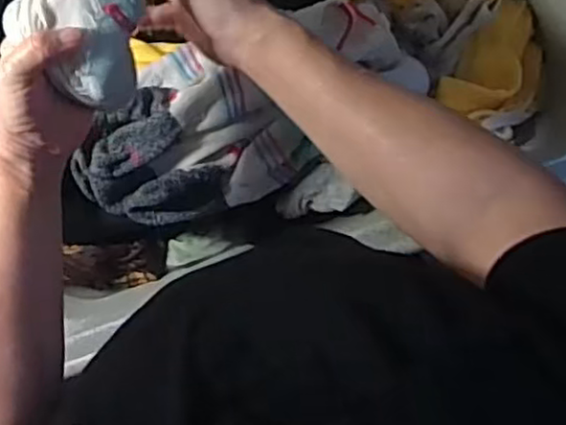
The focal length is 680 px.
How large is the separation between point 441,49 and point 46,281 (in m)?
0.421

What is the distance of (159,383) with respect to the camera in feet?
1.022

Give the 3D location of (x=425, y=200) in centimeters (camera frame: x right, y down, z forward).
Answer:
(8.4, -0.9, 44.3)

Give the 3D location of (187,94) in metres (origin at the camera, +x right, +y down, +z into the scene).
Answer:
(-0.087, -0.106, 0.606)

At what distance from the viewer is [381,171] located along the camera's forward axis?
1.511ft

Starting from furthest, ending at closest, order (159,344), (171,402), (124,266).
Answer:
(124,266)
(159,344)
(171,402)

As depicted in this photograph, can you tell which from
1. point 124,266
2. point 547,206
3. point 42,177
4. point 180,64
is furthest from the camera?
point 124,266

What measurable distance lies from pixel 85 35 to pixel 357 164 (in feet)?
0.667

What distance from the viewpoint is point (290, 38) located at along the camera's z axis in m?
0.477

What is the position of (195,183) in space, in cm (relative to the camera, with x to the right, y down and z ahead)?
(-8.1, -2.6, 62.1)

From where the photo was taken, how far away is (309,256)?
1.235 ft

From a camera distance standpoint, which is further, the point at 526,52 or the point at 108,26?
the point at 526,52

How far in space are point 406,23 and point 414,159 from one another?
10.41 inches

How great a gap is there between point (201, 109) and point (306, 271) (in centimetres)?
29.4

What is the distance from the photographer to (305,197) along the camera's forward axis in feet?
2.114

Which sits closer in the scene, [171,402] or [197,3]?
[171,402]

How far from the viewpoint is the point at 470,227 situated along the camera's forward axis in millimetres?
428

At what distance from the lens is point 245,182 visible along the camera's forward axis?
2.076ft

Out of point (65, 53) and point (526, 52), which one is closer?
point (65, 53)

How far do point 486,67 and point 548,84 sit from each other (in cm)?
5.7

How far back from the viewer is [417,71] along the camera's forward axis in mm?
652

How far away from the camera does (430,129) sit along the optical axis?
440mm

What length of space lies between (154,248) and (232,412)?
1.393 ft
